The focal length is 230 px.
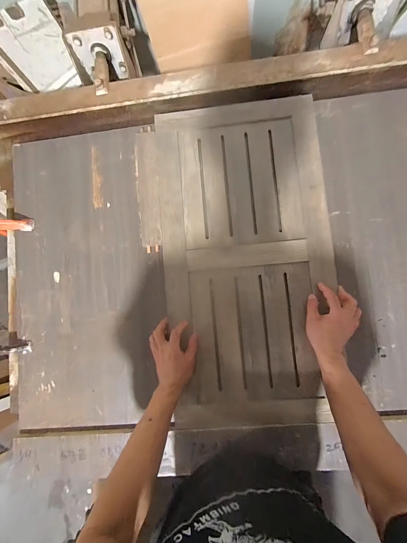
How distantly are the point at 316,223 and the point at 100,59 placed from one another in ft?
2.30

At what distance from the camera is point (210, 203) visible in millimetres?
567

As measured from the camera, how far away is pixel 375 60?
55.2cm

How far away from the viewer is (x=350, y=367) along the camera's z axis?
1.707 feet

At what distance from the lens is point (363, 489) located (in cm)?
33.1

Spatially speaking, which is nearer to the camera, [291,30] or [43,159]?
[43,159]

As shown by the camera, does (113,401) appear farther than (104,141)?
No

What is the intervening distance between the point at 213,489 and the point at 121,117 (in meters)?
0.90

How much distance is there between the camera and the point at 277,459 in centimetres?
47.3

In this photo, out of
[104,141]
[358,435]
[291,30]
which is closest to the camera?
[358,435]

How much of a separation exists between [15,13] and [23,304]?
83.9cm

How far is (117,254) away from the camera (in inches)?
22.93

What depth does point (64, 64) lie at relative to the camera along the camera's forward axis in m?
0.79

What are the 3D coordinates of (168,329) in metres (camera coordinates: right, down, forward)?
(-0.082, 0.133, 0.530)

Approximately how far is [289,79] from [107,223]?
59.7 centimetres

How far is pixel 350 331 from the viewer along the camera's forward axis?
472 mm

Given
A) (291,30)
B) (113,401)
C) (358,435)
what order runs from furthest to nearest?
(291,30) > (113,401) > (358,435)

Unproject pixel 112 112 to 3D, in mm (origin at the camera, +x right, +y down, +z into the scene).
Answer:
(-237, -413, 599)

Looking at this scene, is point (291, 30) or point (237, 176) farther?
point (291, 30)

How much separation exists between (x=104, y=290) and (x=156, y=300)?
137 millimetres

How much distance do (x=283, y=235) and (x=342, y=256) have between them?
0.14m

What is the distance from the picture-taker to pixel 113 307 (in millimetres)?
575

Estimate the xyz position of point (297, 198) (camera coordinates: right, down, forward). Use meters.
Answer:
(0.224, -0.174, 0.549)
